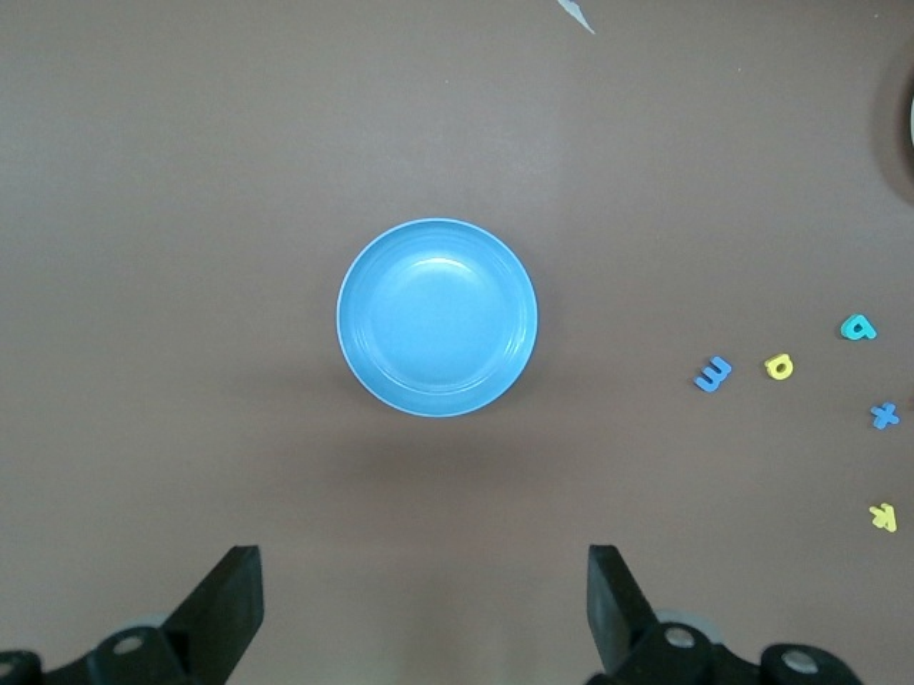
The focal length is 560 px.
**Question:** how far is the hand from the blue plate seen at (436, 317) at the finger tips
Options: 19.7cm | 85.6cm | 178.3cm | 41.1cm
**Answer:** 41.1cm

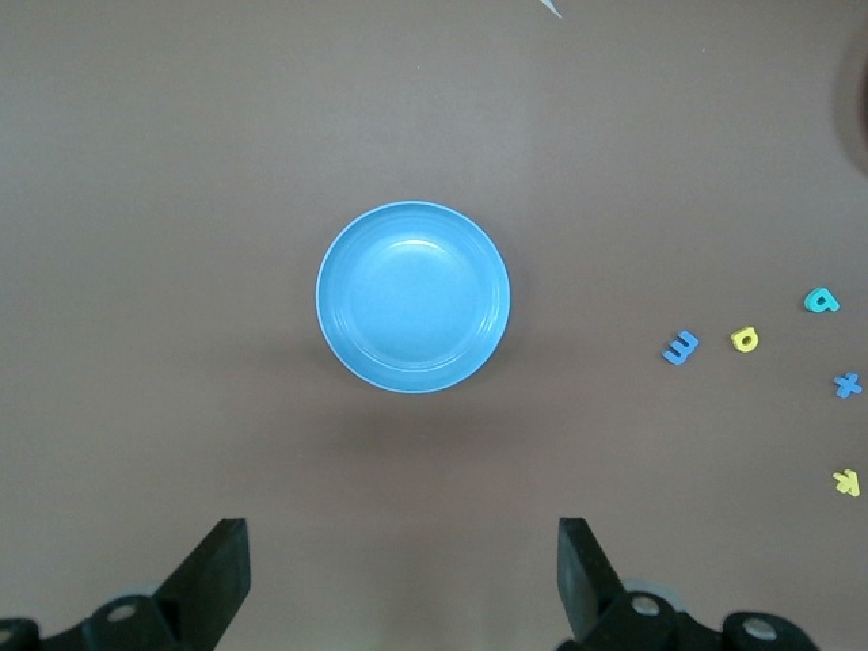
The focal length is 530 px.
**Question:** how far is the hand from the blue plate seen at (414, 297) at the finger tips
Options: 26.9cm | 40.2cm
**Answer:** 40.2cm

